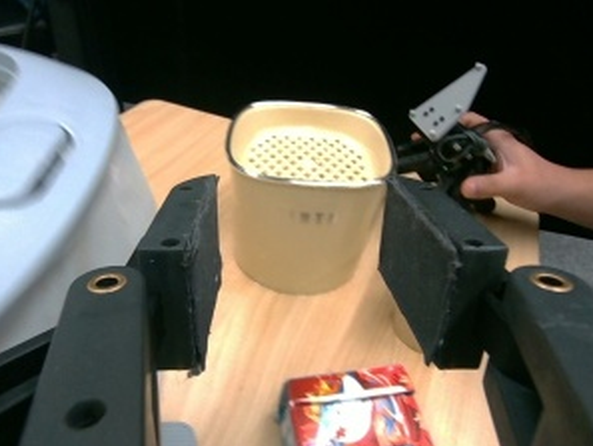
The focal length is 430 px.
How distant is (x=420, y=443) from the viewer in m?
0.283

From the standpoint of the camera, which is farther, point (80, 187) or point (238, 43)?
point (238, 43)

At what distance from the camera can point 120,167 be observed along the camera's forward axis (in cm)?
14.3

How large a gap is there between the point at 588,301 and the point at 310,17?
113.4cm

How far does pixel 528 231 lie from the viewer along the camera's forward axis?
52.5 cm

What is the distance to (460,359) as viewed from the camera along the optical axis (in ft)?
0.291

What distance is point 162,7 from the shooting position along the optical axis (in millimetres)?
1380

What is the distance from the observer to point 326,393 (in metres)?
0.291

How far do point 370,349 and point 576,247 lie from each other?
1489 mm

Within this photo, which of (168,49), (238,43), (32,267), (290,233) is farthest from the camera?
(168,49)

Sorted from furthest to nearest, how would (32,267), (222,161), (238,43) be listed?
(238,43), (222,161), (32,267)

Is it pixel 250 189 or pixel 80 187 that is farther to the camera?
pixel 250 189

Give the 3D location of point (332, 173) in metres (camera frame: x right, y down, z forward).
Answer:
(0.031, -0.045, 0.391)

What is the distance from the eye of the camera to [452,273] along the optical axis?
0.268ft

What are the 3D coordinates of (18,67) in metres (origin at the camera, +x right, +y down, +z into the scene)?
(-0.103, -0.058, 0.154)

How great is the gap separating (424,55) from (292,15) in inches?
15.07

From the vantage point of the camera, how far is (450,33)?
2.804 ft

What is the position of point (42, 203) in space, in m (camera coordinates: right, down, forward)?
(-0.062, -0.005, 0.103)

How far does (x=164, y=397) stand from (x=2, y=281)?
26.8 cm

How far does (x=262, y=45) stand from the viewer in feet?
3.999

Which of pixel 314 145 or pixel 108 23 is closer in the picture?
pixel 314 145

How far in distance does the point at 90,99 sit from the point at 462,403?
0.337 metres
